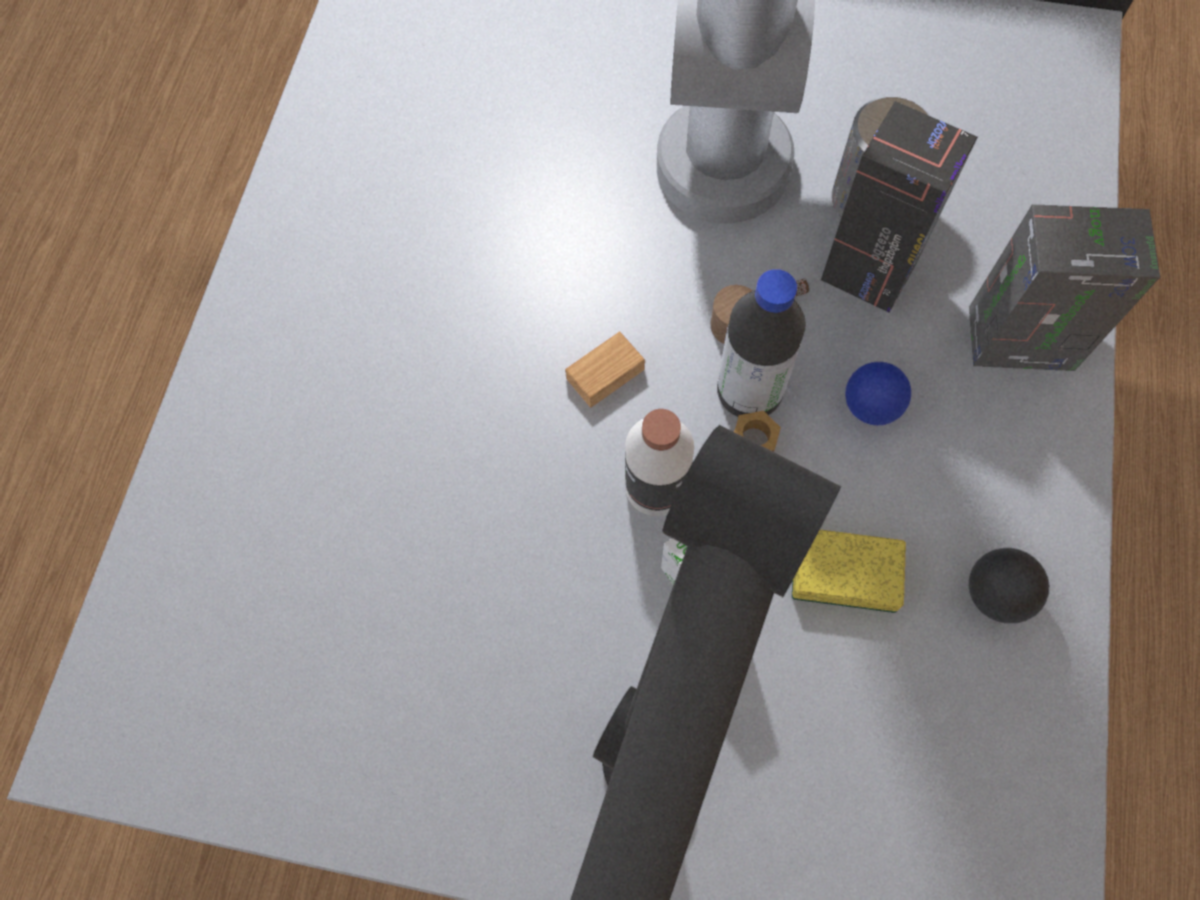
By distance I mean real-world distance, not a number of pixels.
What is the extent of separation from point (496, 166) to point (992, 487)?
56.9 centimetres

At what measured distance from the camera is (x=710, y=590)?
41.5cm

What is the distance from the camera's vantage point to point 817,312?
38.34 inches

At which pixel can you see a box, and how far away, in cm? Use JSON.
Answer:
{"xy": [1062, 286], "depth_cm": 81.4}

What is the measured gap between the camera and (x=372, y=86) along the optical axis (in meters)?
1.087

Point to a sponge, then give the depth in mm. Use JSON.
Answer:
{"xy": [853, 572], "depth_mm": 854}

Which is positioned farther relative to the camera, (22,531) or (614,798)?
(22,531)

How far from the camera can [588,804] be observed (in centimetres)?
81.5

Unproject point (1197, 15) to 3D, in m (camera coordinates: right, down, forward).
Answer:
(1.233, -0.897, 2.128)

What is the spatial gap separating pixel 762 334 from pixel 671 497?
0.516 ft

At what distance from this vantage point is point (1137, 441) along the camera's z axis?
70.19 inches

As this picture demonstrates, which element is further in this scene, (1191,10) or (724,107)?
(1191,10)

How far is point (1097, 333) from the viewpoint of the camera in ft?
2.881

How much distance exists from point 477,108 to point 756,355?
453 mm

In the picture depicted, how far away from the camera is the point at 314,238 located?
1018mm

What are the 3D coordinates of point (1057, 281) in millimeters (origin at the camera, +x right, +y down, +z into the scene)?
(358, -132, 808)

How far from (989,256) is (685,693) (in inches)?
28.61

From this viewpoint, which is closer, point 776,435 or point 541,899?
point 541,899

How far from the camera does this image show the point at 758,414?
91.4 cm
